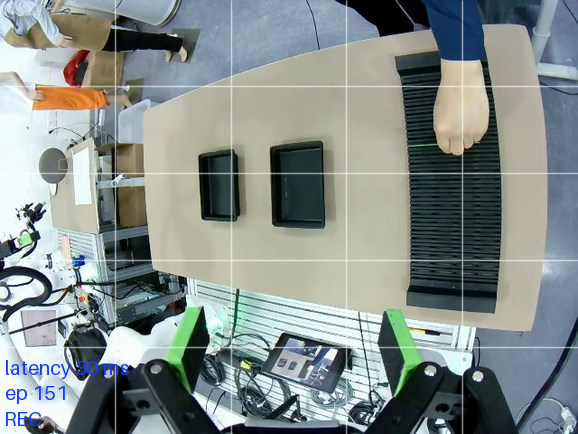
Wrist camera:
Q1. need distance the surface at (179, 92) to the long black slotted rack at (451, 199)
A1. Roughly 2.24m in a straight line.

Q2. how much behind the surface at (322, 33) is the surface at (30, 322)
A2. Close to 0.53m.

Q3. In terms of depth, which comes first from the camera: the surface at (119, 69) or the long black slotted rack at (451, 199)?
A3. The long black slotted rack at (451, 199), I think.

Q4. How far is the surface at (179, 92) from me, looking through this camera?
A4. Roughly 2.23m.

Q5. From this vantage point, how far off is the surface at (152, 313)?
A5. Somewhere near 2.39m.

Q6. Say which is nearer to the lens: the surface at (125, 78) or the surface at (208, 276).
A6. The closer one is the surface at (208, 276).

